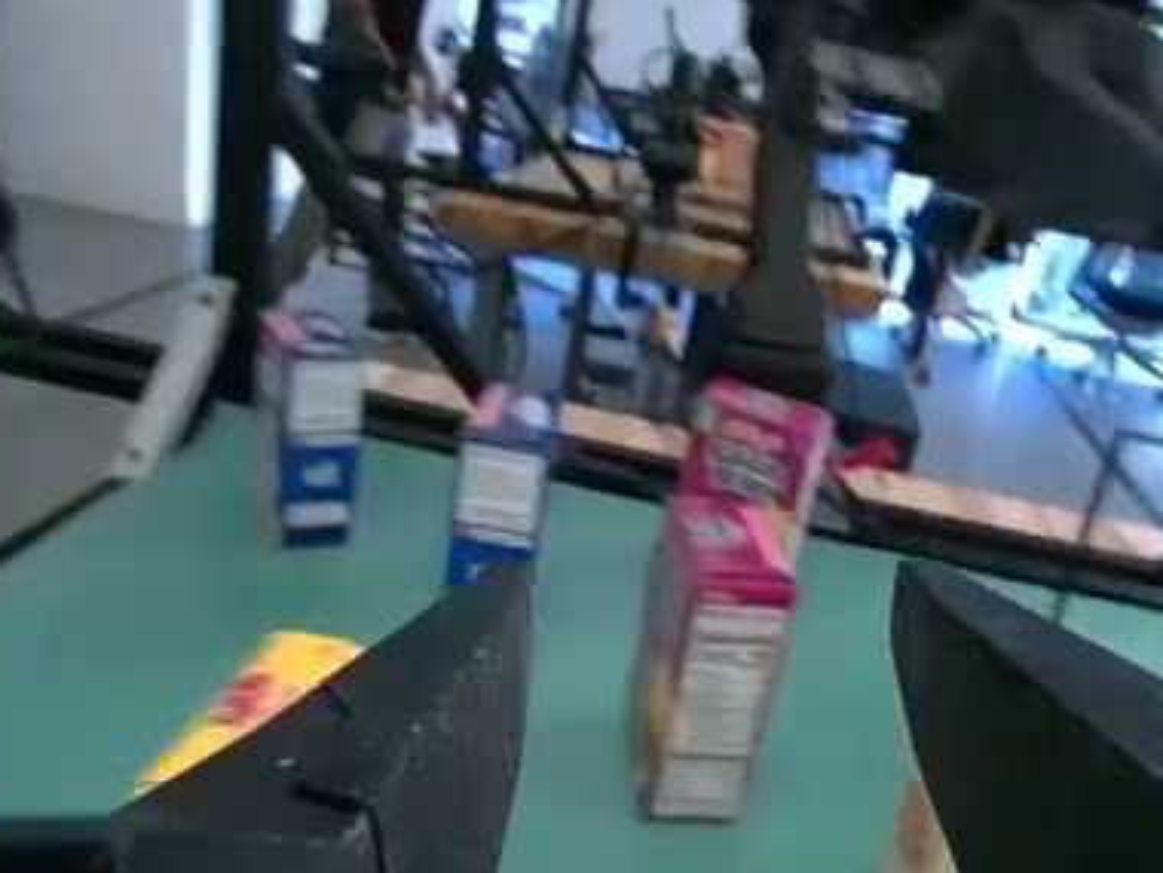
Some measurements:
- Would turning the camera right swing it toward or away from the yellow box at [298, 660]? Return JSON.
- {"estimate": "away from"}
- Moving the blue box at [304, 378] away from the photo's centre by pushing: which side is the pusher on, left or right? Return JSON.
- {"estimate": "right"}
